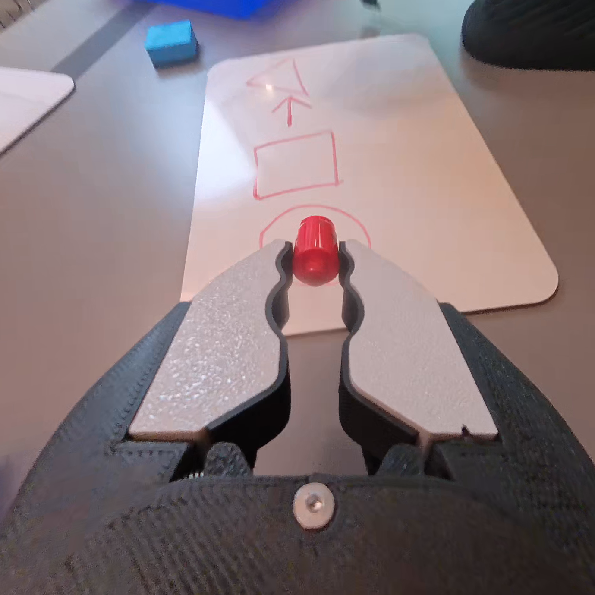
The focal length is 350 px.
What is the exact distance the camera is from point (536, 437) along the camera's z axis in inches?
2.49

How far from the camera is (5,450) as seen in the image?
0.655 ft

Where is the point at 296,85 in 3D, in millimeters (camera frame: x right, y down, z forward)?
(0, -209, 322)

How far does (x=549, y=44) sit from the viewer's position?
0.905 feet

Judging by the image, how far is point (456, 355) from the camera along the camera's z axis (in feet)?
0.259

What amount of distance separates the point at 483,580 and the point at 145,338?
77mm

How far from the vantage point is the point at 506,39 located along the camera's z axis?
28.6 cm

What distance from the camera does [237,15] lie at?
0.402m

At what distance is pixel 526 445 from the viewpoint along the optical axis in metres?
0.062

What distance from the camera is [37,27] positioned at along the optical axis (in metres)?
0.459

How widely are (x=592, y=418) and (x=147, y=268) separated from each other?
268 mm

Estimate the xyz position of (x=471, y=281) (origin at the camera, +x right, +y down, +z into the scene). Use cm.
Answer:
(10.6, -1.1, 20.4)

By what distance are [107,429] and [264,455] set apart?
125 millimetres

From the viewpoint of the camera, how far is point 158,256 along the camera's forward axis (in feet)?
0.809

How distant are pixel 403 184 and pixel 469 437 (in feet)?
0.716

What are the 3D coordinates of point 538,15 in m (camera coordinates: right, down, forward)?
(0.228, -0.268, 0.292)

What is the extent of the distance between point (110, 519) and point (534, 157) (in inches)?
12.21

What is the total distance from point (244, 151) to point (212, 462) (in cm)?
27.3
